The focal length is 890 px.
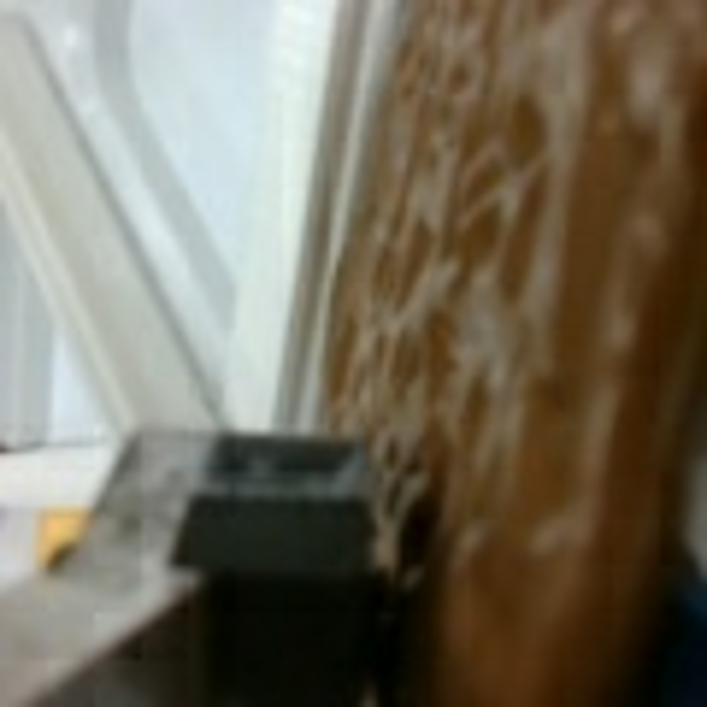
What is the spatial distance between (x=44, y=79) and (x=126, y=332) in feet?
0.14

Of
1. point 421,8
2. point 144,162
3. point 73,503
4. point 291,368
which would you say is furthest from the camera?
point 73,503

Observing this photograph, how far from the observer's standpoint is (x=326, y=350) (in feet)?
0.32

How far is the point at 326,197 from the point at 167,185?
38 mm

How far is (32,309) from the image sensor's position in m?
0.16

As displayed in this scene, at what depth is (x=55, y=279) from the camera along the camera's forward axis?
0.11m

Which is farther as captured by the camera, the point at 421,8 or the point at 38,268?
the point at 38,268

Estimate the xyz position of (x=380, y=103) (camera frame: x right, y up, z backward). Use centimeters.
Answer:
(0.0, 2.8, -8.9)

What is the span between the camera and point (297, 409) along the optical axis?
10.4cm

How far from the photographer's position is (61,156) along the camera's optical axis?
12.1 centimetres

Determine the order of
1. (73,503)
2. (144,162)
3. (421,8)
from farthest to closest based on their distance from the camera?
(73,503), (144,162), (421,8)

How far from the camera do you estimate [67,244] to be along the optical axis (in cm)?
11.3

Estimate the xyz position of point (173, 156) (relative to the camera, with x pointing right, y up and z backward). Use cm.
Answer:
(-2.8, 3.1, -12.3)

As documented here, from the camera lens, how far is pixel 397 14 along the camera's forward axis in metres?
0.09

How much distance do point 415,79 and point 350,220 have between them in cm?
2.3

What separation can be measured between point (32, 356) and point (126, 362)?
68mm

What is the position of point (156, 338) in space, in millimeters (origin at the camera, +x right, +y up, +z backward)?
(-28, 5, -109)

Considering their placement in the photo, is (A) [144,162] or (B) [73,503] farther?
(B) [73,503]

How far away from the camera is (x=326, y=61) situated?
8.5 cm

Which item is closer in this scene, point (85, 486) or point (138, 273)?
point (138, 273)

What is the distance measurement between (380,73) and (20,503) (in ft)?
0.37

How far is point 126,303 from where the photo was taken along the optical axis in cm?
11.0

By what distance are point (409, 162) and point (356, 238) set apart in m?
0.02
